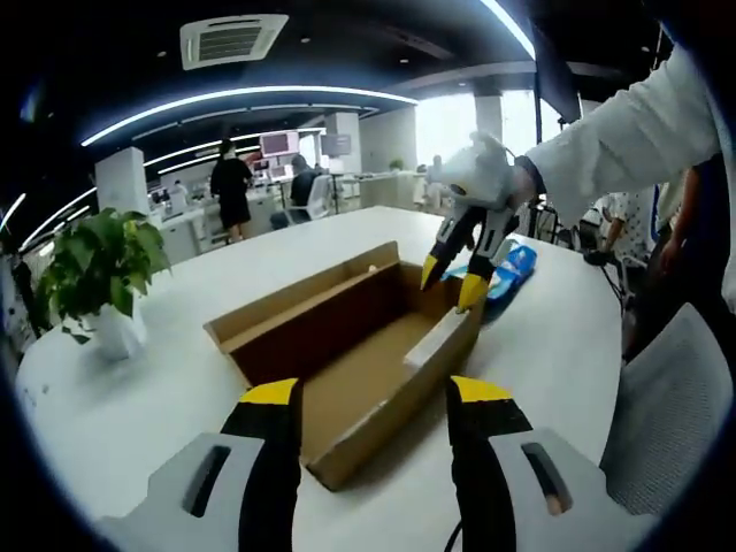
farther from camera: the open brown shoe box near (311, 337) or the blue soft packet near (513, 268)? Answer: the blue soft packet
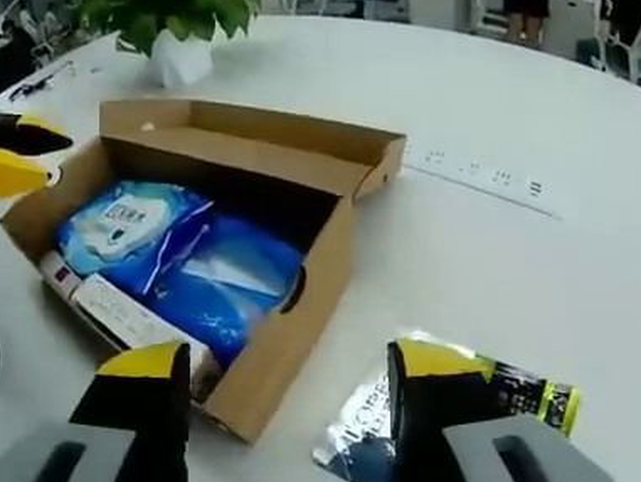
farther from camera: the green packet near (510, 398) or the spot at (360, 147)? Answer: the spot at (360, 147)
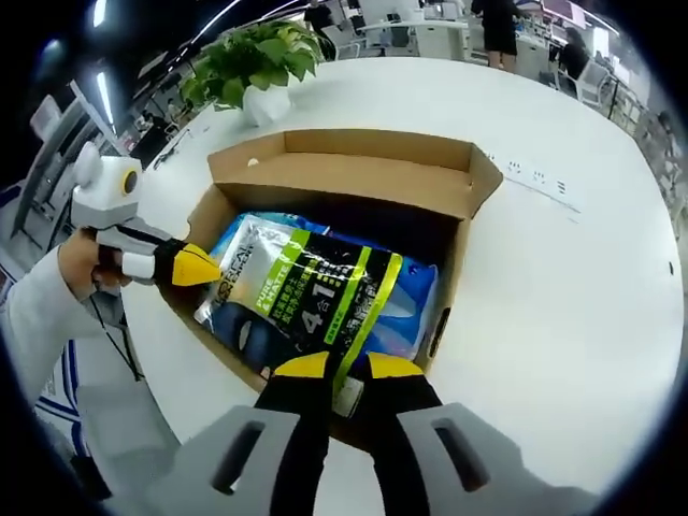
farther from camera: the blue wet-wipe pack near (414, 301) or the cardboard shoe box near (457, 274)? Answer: the blue wet-wipe pack
